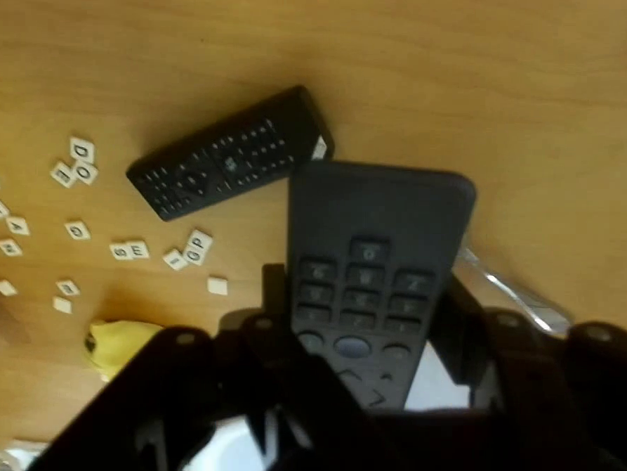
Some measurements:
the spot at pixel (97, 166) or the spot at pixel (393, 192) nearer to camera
spot at pixel (393, 192)
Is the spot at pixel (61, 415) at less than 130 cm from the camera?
Yes.
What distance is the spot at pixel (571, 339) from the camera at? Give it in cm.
12.5
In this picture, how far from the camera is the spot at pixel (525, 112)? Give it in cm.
34.7
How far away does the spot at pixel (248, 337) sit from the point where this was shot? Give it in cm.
11.9
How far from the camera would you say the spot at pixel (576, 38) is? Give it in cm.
31.4
